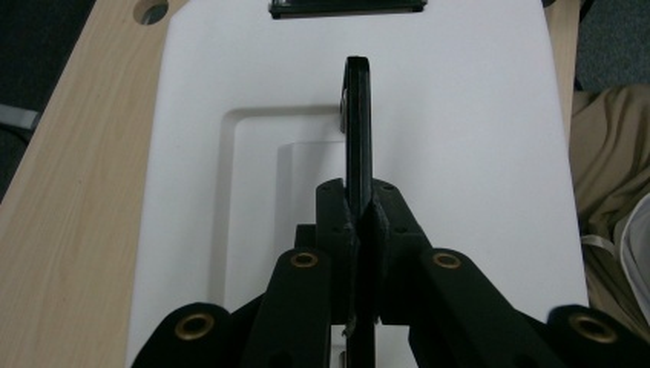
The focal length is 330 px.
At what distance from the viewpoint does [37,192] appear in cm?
38.7

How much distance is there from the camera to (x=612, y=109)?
0.418 m

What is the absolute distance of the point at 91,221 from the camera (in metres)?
0.370

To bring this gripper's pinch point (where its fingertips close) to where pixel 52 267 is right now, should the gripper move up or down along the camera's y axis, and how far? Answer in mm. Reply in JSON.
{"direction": "down", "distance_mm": 84}

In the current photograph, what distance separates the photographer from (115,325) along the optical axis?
1.108 feet

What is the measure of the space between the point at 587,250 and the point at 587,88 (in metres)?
0.846

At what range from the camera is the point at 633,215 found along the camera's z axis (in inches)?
14.97

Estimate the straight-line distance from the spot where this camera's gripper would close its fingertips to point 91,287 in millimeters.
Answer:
365

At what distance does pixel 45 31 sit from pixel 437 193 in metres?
1.782

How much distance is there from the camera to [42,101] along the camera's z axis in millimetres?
1239

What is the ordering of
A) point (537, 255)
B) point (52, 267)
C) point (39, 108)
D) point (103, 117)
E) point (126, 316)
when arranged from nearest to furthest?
point (537, 255), point (126, 316), point (52, 267), point (103, 117), point (39, 108)

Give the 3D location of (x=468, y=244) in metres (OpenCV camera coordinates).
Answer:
(0.047, 0.020, 0.110)

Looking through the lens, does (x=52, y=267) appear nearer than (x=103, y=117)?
Yes

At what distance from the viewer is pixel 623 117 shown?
1.353 feet

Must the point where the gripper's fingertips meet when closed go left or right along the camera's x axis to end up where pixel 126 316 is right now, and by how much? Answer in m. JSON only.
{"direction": "left", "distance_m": 0.213}

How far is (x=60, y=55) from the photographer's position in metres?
1.284

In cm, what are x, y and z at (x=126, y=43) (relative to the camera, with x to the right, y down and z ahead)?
(-25.6, -18.1, 42.5)

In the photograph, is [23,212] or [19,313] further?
[23,212]

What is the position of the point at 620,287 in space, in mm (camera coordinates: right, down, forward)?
(339, 119, 380)

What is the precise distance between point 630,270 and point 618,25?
1.067 meters

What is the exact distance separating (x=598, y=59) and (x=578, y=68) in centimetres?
6.6

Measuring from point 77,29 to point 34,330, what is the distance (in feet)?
4.603

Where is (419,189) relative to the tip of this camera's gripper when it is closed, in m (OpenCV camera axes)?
(0.023, -0.006, 0.003)

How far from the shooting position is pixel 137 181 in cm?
37.5

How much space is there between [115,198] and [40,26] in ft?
4.826

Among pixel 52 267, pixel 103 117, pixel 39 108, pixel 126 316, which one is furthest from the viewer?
pixel 39 108

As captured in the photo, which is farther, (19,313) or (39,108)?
(39,108)
